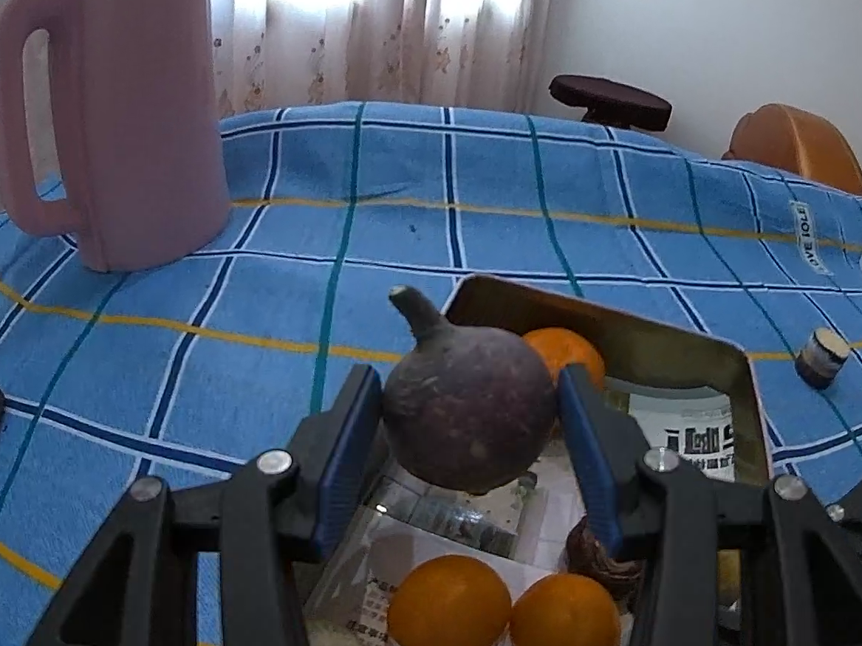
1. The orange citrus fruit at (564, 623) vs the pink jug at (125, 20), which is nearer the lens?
the orange citrus fruit
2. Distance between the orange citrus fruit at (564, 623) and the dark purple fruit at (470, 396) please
about 7.9 cm
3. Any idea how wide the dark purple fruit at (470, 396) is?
about 4.4 cm
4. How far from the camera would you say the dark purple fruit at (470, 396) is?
about 10.4 cm
